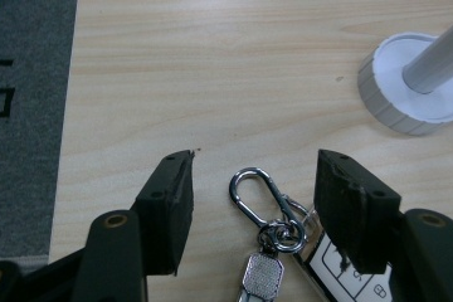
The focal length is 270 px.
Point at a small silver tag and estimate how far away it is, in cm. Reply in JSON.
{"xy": [262, 277], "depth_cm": 12.3}
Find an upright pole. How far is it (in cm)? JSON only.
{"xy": [449, 50], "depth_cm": 12.7}
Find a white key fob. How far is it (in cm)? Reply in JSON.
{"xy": [344, 277], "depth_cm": 11.9}
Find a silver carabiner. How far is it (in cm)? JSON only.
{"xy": [256, 195], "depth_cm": 13.9}
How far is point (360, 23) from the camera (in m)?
0.184
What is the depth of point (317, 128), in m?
0.154
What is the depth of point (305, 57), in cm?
17.0
